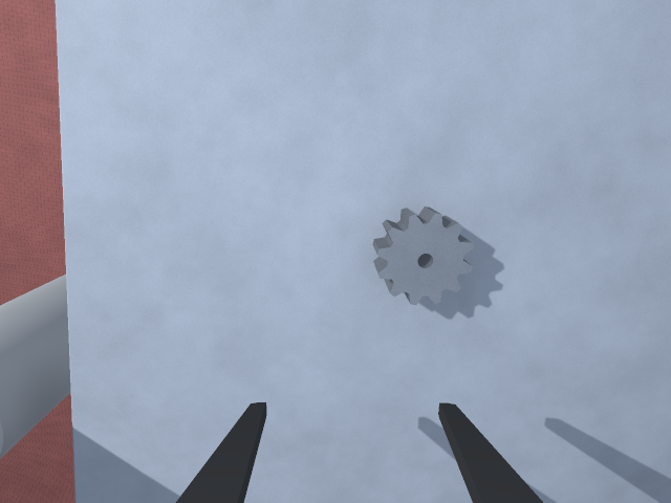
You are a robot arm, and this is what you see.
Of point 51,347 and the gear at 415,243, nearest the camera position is the gear at 415,243.
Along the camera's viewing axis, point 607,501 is 268 mm out.
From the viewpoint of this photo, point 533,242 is 211 mm away.
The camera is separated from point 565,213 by 206 mm.
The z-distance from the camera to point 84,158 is 194 mm.
